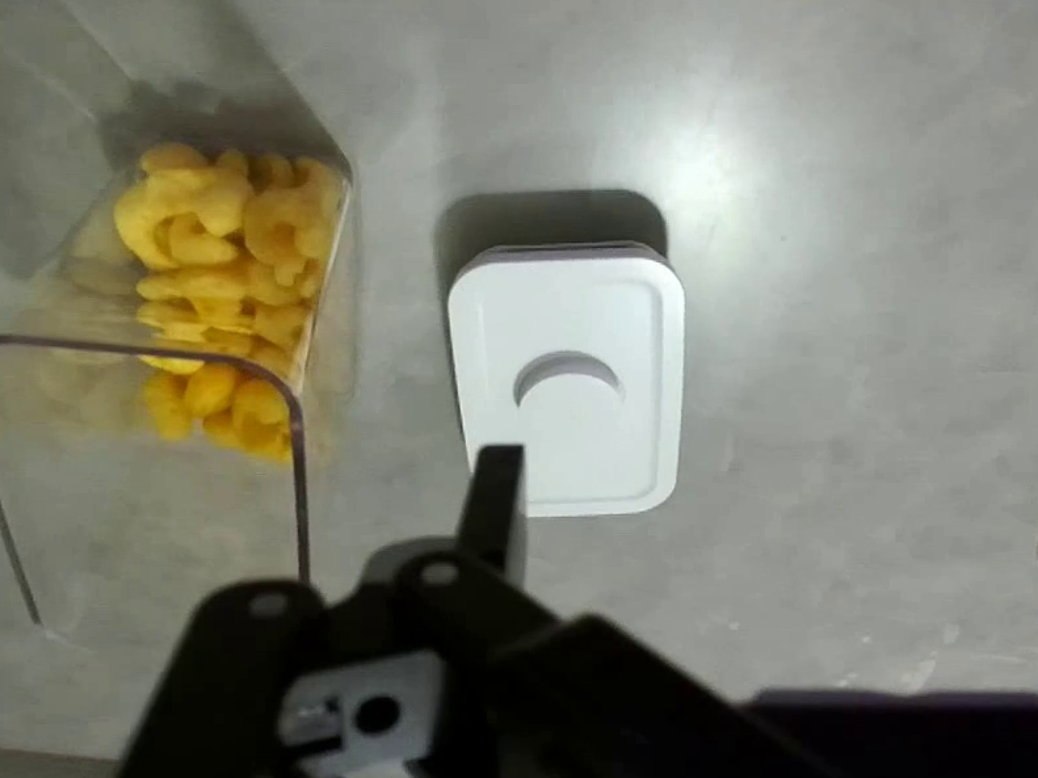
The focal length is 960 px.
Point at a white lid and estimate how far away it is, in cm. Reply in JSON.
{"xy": [563, 310], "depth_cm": 43.7}
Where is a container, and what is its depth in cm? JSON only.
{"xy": [148, 516], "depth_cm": 54.6}
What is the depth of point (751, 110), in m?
0.406
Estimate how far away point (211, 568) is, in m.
0.577
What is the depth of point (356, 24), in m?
0.377
